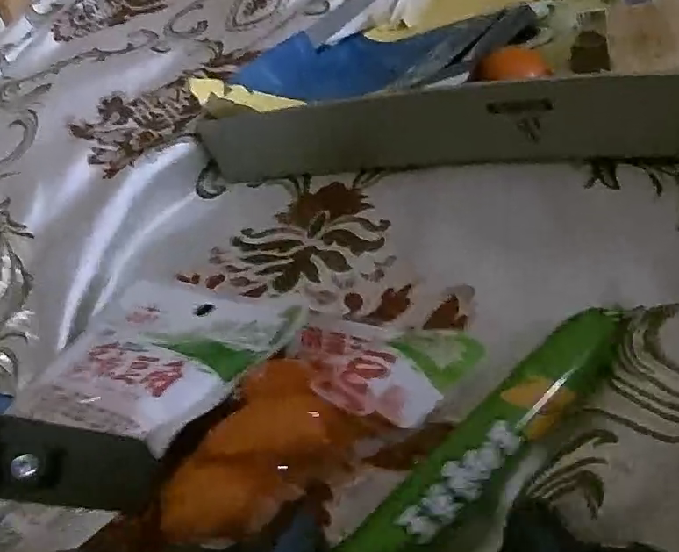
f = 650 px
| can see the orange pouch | 1. |
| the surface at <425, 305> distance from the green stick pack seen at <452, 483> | 0.08 m. |
